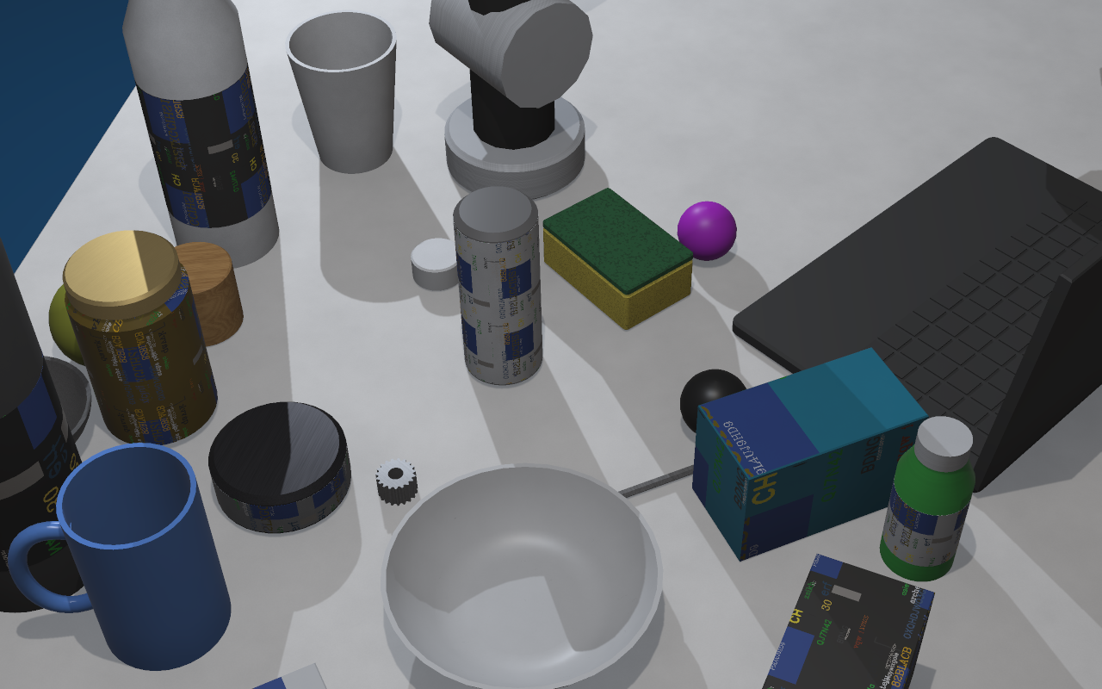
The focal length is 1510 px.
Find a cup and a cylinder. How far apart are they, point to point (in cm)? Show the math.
Cup: at (347, 96), depth ≈ 111.5 cm
Cylinder: at (435, 264), depth ≈ 107.0 cm
Difference across the image ≈ 14.4 cm
Depth difference = 111.5 - 107.0 = 4.5 cm
Distance = √(difference across the image² + depth difference²) = √(14.4² + 4.5²) = 15.1 cm
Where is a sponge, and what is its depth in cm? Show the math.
Location: (617, 257)
Edge pixels: (563, 210), (673, 303)
Size in the image = √((673 - 563)² + (303 - 210)²) = 144 px
Real size ≈ 10.4 cm
Depth = focal length · real size / size in the image = 1510 · 10.4 / 144 = 109.1 cm
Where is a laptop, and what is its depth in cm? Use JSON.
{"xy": [961, 300], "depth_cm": 104.6}
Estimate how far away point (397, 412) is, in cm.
99.7
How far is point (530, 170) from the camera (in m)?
1.127
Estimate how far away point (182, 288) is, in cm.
92.2
